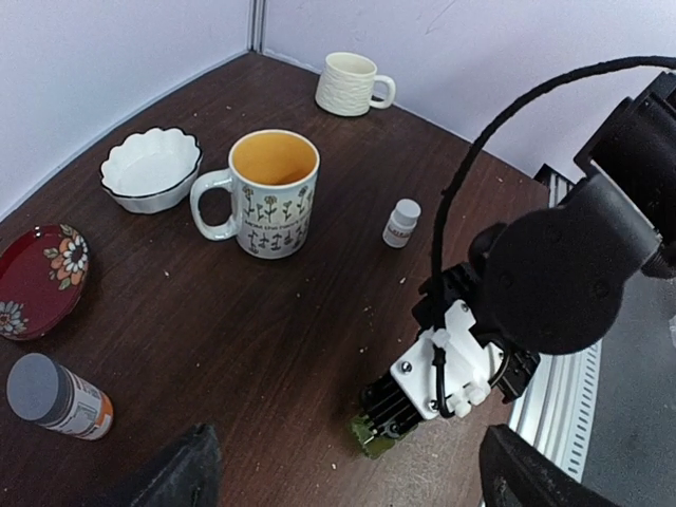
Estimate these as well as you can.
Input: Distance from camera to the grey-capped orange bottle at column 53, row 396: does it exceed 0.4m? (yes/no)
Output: no
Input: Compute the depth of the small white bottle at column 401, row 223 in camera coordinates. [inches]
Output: 16.2in
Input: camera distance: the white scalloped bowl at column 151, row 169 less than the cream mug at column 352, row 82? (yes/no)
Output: yes
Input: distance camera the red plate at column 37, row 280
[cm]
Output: 31.1cm
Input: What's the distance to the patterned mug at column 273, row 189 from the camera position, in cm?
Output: 30.2cm
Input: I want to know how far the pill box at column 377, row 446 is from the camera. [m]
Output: 0.293m
